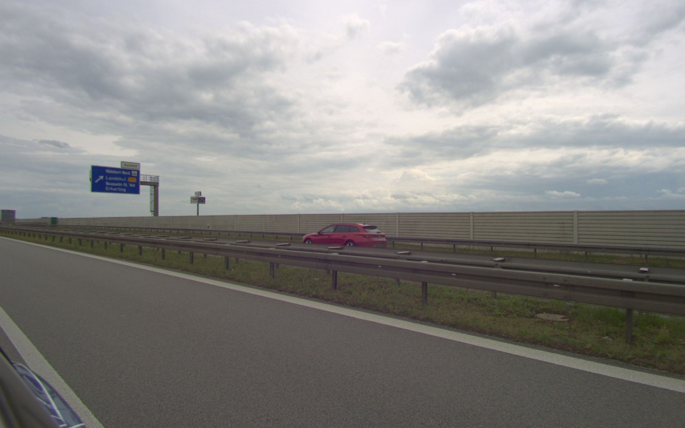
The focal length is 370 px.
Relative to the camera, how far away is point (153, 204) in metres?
56.0

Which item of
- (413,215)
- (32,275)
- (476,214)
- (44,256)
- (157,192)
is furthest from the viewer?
(157,192)

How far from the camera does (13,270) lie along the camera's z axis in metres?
10.8

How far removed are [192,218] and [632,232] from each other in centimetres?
4144

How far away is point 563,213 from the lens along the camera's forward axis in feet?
58.1

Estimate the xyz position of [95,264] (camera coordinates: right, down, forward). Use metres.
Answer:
(-8.03, 1.58, 11.98)

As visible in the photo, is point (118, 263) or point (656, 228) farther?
point (656, 228)

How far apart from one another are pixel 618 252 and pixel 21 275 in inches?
788

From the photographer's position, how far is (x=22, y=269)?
35.4 feet

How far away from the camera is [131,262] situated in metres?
12.2

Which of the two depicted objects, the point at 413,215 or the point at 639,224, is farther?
the point at 413,215

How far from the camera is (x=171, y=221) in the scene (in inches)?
1880

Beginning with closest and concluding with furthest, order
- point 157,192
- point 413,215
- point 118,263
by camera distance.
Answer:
point 118,263, point 413,215, point 157,192

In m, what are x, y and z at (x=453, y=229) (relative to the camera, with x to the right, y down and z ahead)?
(6.41, 0.86, 21.48)

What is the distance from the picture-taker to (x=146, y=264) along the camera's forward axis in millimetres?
11724

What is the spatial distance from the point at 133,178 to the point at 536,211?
52.5m

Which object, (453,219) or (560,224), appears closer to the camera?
(560,224)

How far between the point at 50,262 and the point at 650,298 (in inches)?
626

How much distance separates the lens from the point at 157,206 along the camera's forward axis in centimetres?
5478

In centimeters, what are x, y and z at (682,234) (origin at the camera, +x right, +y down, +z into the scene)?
(1357, 78, 1488)

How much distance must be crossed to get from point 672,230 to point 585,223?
2980 millimetres

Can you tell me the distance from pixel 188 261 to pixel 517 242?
14232 mm

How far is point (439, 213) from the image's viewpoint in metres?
22.0
